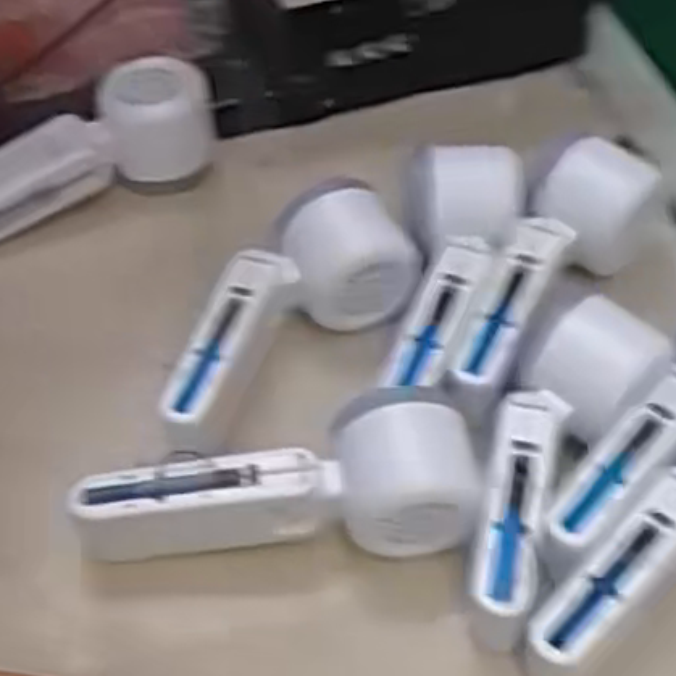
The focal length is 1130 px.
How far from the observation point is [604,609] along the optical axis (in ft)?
1.410

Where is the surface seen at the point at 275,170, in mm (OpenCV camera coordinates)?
(-34, -90, 613)

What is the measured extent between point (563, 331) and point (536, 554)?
0.103m

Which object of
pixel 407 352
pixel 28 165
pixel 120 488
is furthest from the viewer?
pixel 28 165

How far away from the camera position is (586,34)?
67.0cm

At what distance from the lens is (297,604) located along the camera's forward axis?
18.23 inches

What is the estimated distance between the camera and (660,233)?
0.596 m

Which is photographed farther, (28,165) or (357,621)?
(28,165)

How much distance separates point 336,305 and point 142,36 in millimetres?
207

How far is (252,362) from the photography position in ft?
1.789

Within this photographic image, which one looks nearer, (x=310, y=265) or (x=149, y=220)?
(x=310, y=265)

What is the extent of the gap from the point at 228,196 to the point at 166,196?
0.035 meters

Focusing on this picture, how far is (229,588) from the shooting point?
0.468 m

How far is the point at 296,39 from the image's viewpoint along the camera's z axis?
61.3 cm

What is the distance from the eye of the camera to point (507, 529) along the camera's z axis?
1.472 ft

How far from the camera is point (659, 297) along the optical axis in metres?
0.587

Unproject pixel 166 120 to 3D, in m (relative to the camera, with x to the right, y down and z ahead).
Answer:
(-0.088, -0.112, 0.583)

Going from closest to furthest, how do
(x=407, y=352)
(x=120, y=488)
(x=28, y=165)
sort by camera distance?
1. (x=120, y=488)
2. (x=407, y=352)
3. (x=28, y=165)

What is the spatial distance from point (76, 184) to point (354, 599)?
0.888ft

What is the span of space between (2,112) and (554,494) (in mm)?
359

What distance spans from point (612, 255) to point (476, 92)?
155mm

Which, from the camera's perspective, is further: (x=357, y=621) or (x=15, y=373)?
(x=15, y=373)

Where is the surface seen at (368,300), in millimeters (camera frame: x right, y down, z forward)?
(14, -18, 544)
